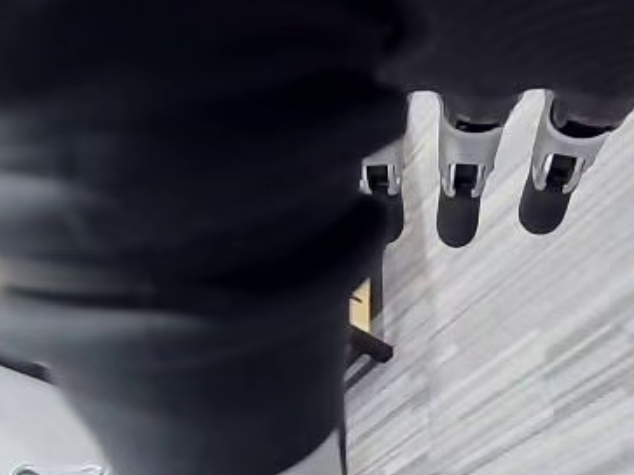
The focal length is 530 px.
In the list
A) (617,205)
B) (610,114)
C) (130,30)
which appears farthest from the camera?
(617,205)

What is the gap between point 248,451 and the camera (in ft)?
0.213

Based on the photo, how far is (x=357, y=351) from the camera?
1.309 m

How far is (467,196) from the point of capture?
167 mm

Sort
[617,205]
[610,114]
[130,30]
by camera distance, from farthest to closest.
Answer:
[617,205]
[610,114]
[130,30]

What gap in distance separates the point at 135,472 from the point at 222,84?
1.94 inches

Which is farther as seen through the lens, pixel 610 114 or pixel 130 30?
pixel 610 114

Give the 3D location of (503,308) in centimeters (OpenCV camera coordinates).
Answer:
(34.7, 13.1, 93.3)

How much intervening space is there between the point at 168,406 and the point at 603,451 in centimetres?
75.8

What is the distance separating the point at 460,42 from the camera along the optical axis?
7.0 centimetres

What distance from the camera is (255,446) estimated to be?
0.213 ft

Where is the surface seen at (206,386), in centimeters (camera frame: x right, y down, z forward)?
(-1.3, 1.8, 6.1)

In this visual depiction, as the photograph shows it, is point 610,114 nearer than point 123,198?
No

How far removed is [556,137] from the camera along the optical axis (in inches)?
4.92

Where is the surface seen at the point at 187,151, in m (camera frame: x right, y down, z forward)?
(-0.012, -0.008, 0.052)

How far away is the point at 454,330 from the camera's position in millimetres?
1019

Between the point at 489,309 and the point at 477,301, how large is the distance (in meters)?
0.044

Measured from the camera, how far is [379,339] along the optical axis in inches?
48.95

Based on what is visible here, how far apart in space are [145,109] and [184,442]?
39 mm

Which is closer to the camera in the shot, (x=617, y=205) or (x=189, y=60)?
(x=189, y=60)

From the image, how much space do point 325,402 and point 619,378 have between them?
761 mm

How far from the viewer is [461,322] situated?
1015 mm

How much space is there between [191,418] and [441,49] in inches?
2.21
